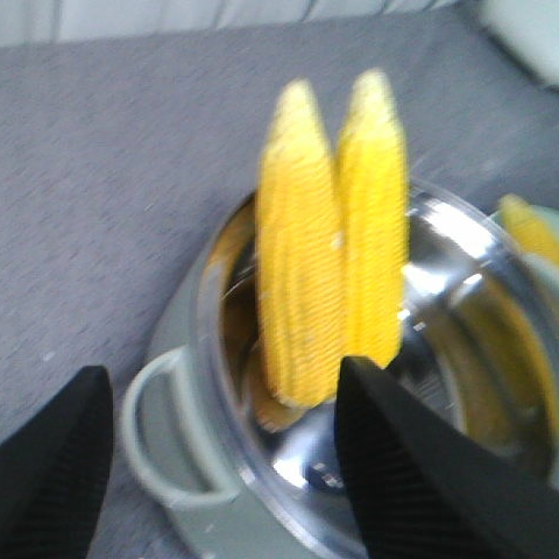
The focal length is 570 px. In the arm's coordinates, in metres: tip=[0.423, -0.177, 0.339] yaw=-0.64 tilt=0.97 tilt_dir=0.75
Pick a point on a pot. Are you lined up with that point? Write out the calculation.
Pot: pixel (248, 486)
Going straight down, the gripper lands at: (91, 544)
Gap right in the picture: about 0.051 m
Gap up in the picture: about 0.010 m
Picture right, in the arm's axes = (cos(yaw), sin(yaw)) = (cos(-0.64), sin(-0.64)) = (0.802, -0.597)
Picture up, in the arm's axes = (-sin(yaw), cos(yaw)) = (0.597, 0.802)
Move = gap right * picture right + gap up * picture up = 0.051 * (0.802, -0.597) + 0.010 * (0.597, 0.802) = (0.047, -0.022) m
Goal = tip + move = (0.423, -0.177) + (0.047, -0.022) = (0.470, -0.199) m
Distance to move = sqrt(0.047^2 + (-0.022)^2) = 0.052 m
Lined up (within 0.02 m)? 0.052 >= 0.02, so no
